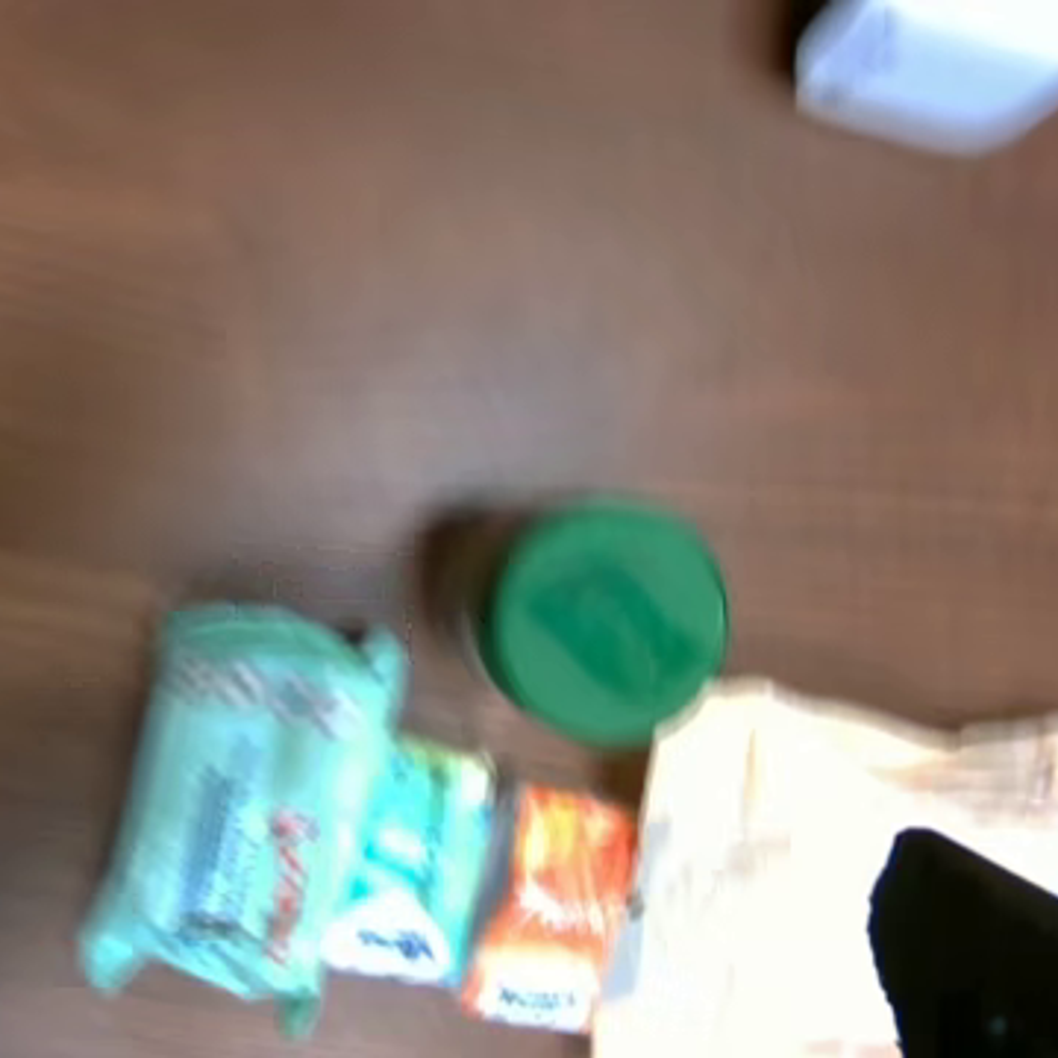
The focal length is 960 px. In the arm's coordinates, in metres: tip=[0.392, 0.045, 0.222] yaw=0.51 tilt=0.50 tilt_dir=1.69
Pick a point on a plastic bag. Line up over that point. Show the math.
Plastic bag: pixel (274, 695)
Where the gripper would land: (281, 642)
Offset right in the image ≈ -0.002 m
Offset up in the image ≈ -0.016 m
Image right, in the arm's axes = (cos(yaw), sin(yaw)) = (cos(0.51), sin(0.51)) = (0.873, 0.488)
Image up, in the arm's axes = (-sin(yaw), cos(yaw)) = (-0.488, 0.873)
Move = offset right × image right + offset up × image up = -0.002 × (0.873, 0.488) + (-0.016) × (-0.488, 0.873) = (0.006, -0.015) m
Target = tip + move = (0.392, 0.045) + (0.006, -0.015) = (0.398, 0.030) m
Length of the move = √(0.006² + (-0.015)²) = 0.016 m
Already lined up (within 0.02 m)? 0.016 < 0.02, so yes
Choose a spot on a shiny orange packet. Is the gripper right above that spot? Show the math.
Shiny orange packet: pixel (536, 980)
Where the gripper would land: (281, 642)
Offset right in the image ≈ 0.083 m
Offset up in the image ≈ -0.113 m
Image right, in the arm's axes = (cos(yaw), sin(yaw)) = (cos(0.51), sin(0.51)) = (0.873, 0.488)
Image up, in the arm's axes = (-sin(yaw), cos(yaw)) = (-0.488, 0.873)
Move = offset right × image right + offset up × image up = 0.083 × (0.873, 0.488) + (-0.113) × (-0.488, 0.873) = (0.128, -0.058) m
Target = tip + move = (0.392, 0.045) + (0.128, -0.058) = (0.520, -0.013) m
Length of the move = √(0.128² + (-0.058)²) = 0.141 m
Lined up (within 0.02 m)? 0.141 ≥ 0.02, so no
